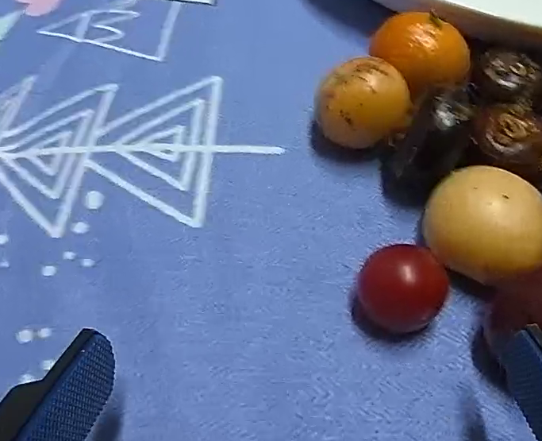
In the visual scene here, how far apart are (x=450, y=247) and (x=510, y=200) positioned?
0.025 meters

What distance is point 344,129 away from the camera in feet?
0.588

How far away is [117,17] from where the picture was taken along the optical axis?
0.270 m

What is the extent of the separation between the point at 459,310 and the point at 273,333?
0.061 meters

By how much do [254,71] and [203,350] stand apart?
0.141 metres

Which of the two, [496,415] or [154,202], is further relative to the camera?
[154,202]

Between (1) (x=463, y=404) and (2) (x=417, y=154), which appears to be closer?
(1) (x=463, y=404)

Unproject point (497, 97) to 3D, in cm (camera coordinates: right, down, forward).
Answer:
(10.1, -5.4, 19.6)

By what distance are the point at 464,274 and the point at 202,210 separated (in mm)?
95

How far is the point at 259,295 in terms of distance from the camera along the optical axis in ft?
0.512

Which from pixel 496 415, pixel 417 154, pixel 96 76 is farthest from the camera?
pixel 96 76

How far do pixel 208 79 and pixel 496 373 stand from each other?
17.8 cm

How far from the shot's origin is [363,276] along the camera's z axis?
14.1cm

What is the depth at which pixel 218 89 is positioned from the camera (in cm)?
22.1

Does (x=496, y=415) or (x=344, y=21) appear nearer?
(x=496, y=415)

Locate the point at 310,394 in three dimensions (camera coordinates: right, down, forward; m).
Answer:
(0.011, 0.050, 0.135)

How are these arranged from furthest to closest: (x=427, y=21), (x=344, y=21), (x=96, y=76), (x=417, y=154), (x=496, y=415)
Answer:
1. (x=344, y=21)
2. (x=96, y=76)
3. (x=427, y=21)
4. (x=417, y=154)
5. (x=496, y=415)

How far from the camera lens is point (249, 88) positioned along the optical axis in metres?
0.221

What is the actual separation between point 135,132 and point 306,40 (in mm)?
105

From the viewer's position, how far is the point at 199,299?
15.5cm

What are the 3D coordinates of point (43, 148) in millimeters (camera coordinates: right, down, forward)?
(-103, -31, 201)

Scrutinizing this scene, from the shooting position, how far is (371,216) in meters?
0.175

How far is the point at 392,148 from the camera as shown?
18.6cm
